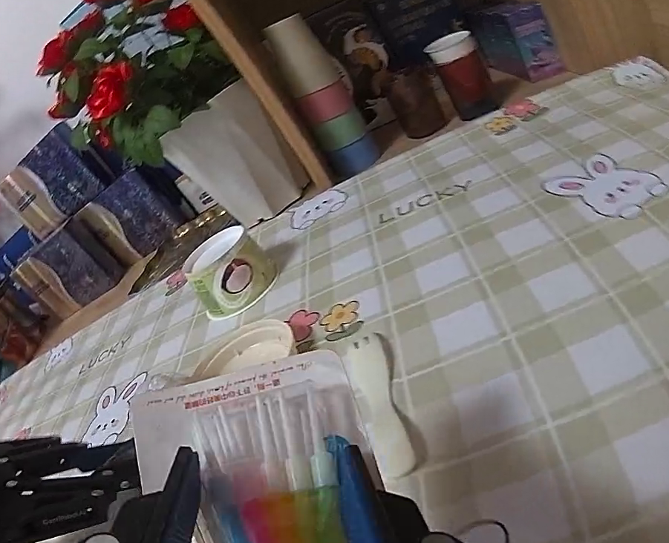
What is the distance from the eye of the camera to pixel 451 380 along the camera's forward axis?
0.766ft

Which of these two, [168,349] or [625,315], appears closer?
[625,315]

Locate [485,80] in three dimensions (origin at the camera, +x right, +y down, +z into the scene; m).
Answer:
(0.207, -0.261, 0.555)

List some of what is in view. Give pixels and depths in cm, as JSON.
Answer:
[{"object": "green cup", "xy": [230, 273], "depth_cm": 39.8}, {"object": "cream lid", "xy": [254, 349], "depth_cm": 34.9}, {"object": "fork-spoon", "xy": [382, 408], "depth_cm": 24.0}]

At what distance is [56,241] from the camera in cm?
77.7

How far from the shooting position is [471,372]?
232 mm

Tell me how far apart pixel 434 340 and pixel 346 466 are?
0.543 feet

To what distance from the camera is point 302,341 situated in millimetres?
327

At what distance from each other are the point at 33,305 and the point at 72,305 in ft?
0.507

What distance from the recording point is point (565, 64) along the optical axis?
1.883 feet

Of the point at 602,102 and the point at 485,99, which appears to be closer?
the point at 602,102

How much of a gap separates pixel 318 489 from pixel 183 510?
0.125ft

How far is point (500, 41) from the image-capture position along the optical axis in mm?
622

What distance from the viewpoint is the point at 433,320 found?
279 millimetres

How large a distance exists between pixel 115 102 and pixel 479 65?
0.450m

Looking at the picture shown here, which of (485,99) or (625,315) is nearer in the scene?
(625,315)

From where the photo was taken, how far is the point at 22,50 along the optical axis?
751mm

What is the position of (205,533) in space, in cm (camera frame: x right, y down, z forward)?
(-3.4, 7.1, 10.6)
